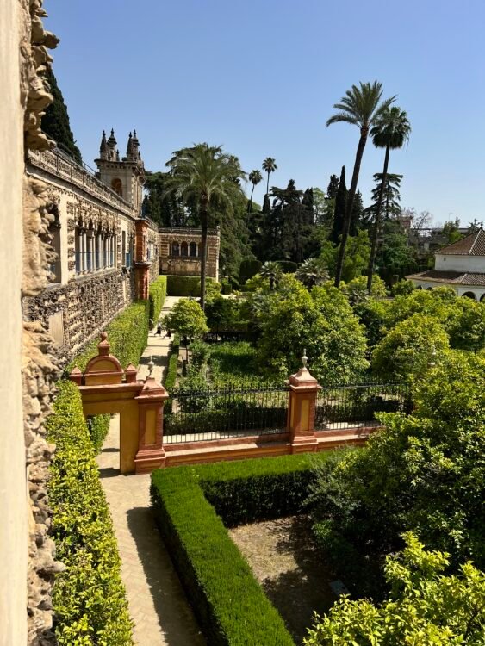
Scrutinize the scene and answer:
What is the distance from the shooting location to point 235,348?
2611cm

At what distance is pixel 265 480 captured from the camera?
9828mm

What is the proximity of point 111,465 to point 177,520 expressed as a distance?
4.53 meters

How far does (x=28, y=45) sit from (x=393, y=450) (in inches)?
274

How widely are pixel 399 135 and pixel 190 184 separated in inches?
715

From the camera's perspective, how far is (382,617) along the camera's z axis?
3.85 meters

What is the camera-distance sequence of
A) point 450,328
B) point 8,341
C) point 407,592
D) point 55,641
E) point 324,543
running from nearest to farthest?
point 8,341
point 55,641
point 407,592
point 324,543
point 450,328

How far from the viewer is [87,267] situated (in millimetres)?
14961

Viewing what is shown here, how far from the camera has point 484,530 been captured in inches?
222

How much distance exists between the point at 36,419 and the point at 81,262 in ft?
37.8

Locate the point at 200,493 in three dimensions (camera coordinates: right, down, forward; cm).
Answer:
(-86, 348, 891)

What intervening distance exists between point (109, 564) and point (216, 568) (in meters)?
2.54

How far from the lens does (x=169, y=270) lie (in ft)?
175

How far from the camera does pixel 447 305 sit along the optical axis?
2319 centimetres

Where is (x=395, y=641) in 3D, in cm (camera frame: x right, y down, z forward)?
(125, 259, 355)

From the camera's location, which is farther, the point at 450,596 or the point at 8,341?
the point at 450,596

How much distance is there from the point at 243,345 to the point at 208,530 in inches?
758

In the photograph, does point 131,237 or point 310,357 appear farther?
point 131,237

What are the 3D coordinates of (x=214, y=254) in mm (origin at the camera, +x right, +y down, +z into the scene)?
(-3305, -8210, 52281)

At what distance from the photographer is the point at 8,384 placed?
96.6 inches

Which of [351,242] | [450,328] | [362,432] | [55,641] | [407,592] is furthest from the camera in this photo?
[351,242]

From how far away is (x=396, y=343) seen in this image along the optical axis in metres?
15.6
